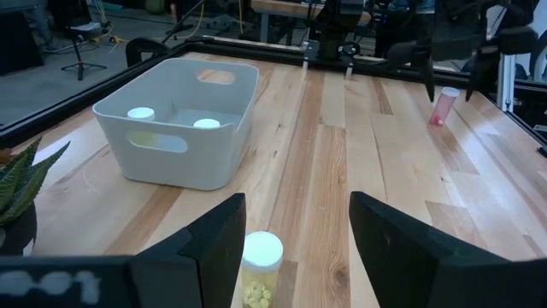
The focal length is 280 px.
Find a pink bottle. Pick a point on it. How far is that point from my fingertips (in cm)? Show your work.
Where the fingertips would meet: pixel (301, 205), depth ~ 11.0 cm
Pink bottle: pixel (449, 93), depth ~ 46.3 cm
Forward = object depth - fingertip depth = 46.3 - 11.0 = 35.3 cm
Right of the fingertips ~ 28.3 cm
Down from the fingertips ~ -12.6 cm
Total distance = sqrt(forward**2 + right**2 + down**2) = sqrt(35.3**2 + 28.3**2 + (-12.6)**2) = 47.0 cm
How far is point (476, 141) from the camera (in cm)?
45.4
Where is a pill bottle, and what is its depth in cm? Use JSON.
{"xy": [262, 248], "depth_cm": 18.3}
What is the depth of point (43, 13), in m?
3.173
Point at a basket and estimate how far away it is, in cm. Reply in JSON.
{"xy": [183, 155], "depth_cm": 27.3}
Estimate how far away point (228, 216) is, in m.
0.082
